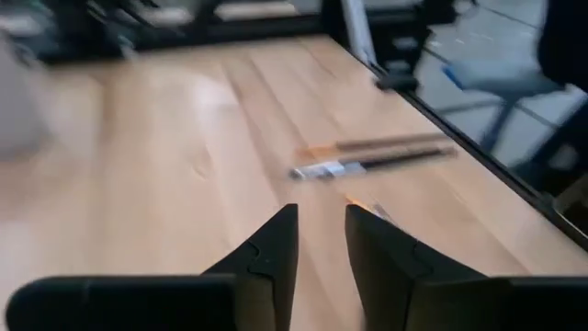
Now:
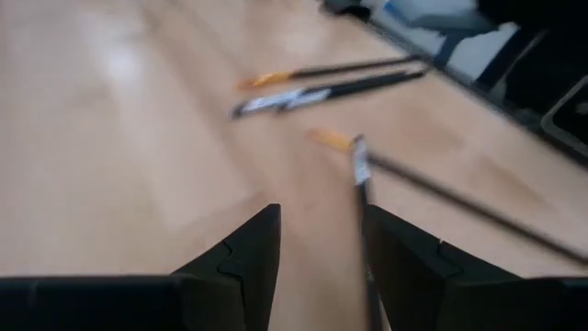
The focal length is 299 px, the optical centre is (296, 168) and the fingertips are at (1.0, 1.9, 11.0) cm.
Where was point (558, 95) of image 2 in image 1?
[570, 181]
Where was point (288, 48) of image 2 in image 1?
[339, 120]
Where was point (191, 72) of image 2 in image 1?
[263, 138]
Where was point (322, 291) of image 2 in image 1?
[331, 323]
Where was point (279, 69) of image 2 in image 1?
[330, 140]
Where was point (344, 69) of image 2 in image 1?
[384, 143]
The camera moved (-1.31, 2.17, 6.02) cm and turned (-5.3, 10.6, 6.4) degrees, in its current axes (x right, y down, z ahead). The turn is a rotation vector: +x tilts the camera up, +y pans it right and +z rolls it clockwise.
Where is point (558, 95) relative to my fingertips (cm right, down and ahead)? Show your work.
Same point in image 1: (570, 181)
Lens distortion: small
Corrected for the turn = (570, 181) rotated by (5.3, -10.6, -6.4) degrees = (481, 130)
Shift in x = 481 - 558 = -77 px
Pixels from centre = 481 - 296 = 185 px
Depth = (focal length * move right - pixels from centre * move ahead) / shift = (299 * (-1.31) - 185 * 6.02) / (-77) = (-391.69 - 1113.7) / (-77) = -1505.39 / (-77) = 19.6 cm
Right of the camera ≈ 17.4 cm
Down from the camera ≈ -4.8 cm
From the fingertips = (right, down, depth) - fingertips = (17.4, -4.8, 19.6) - (1.0, 1.9, 11.0) = (16.4, -6.7, 8.6) cm
Would the fingertips close on that exact spot? no
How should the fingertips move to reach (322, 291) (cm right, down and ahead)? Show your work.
Same point in image 1: (331, 323)
Lens distortion: small
Corrected for the turn = (331, 323) rotated by (5.3, -10.6, -6.4) degrees = (290, 287)
Shift in x = 290 - 322 = -32 px
Pixels from centre = 290 - 296 = -6 px
Depth = (focal length * move right - pixels from centre * move ahead) / shift = (299 * (-1.31) - (-6) * 6.02) / (-32) = (-391.69 - (-36.12)) / (-32) = -355.57 / (-32) = 11.1 cm
Right of the camera = (x - centre x) * depth / focal length = (322 - 296) * 11.1 / 299 = 1.0 cm
Down from the camera = (y - centre y) * depth / focal length = (291 - 168) * 11.1 / 299 = 4.6 cm
From the fingertips = (right, down, depth) - fingertips = (1.0, 4.6, 11.1) - (1.0, 1.9, 11.0) = (0.0, 2.7, 0.1) cm
Would the fingertips close on that exact spot? no
